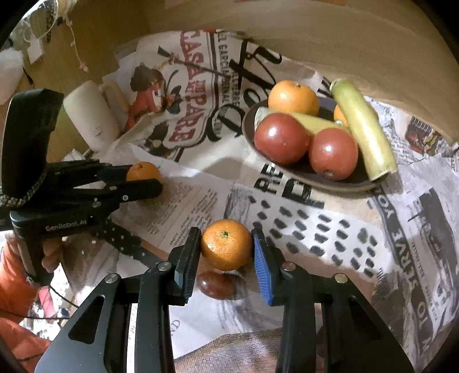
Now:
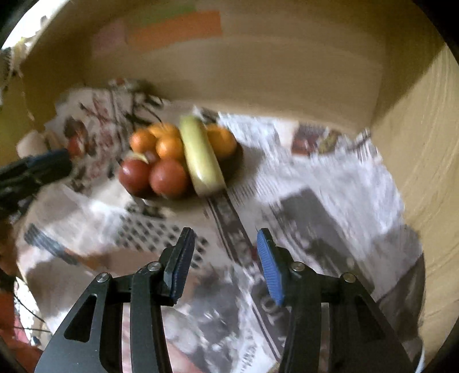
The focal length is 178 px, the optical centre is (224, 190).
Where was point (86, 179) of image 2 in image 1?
[169, 140]
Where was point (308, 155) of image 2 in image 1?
[422, 153]
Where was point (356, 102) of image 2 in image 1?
out of view
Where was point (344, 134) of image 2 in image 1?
[444, 138]
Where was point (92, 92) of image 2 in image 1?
[181, 34]
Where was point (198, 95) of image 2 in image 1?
[314, 61]
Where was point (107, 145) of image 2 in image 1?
[197, 101]
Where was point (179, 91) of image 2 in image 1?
[290, 52]
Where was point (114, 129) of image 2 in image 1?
[212, 82]
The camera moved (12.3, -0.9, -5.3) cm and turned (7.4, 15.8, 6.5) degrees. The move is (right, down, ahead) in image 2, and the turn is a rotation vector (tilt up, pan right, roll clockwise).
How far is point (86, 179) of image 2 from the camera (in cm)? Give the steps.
Match in image 1: (169, 140)
Lens distortion: too large to triangulate
Depth by eye ≈ 27.3 cm
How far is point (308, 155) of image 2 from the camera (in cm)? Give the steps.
Match in image 1: (422, 153)
Lens distortion: too large to triangulate
Depth by eye ≈ 29.6 cm
